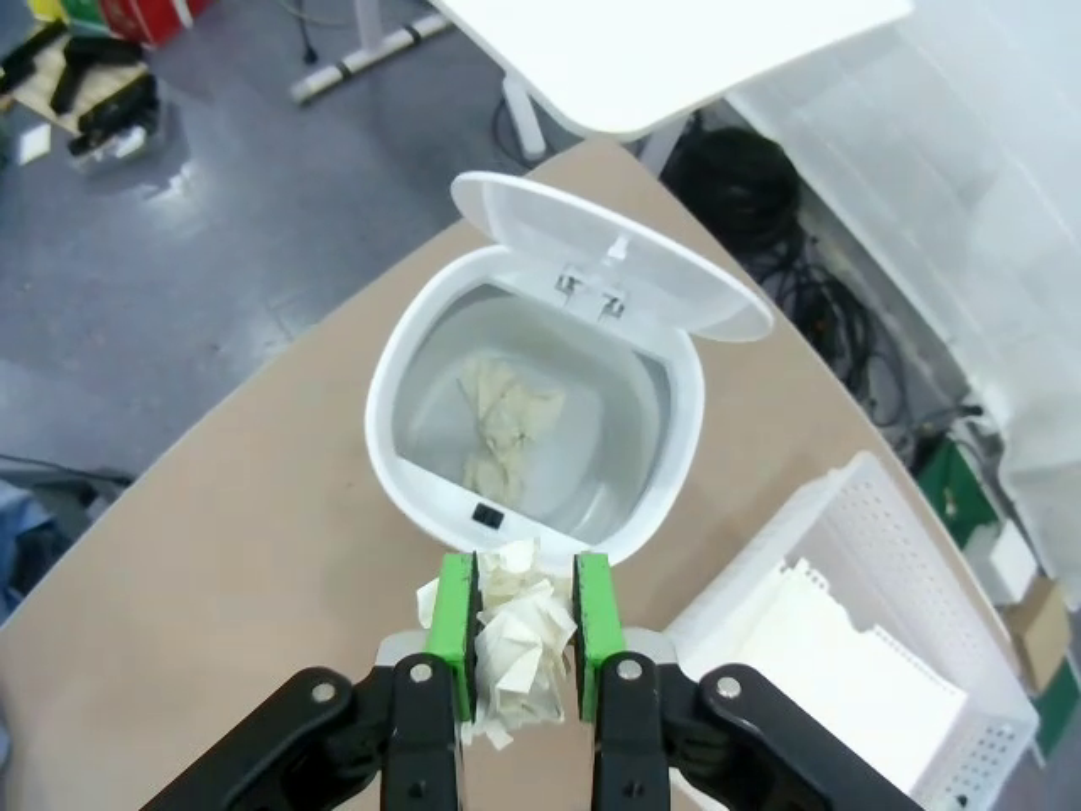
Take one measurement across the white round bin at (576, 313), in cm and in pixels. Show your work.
Real span ≈ 13.2 cm
Opposite edges: (400, 324), (694, 447)
Apparent span = √((694 - 400)² + (447 - 324)²) = 319 px
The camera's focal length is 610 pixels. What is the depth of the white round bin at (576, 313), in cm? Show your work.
Distance = focal length · real span / apparent span = 610 · 13.2 / 319 = 25.2 cm
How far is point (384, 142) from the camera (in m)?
1.408
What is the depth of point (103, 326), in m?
1.210
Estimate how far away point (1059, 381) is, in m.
1.091
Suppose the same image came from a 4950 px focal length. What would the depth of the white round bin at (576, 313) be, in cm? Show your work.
Distance = focal length · real span / apparent span = 4950 · 13.2 / 319 = 204.8 cm
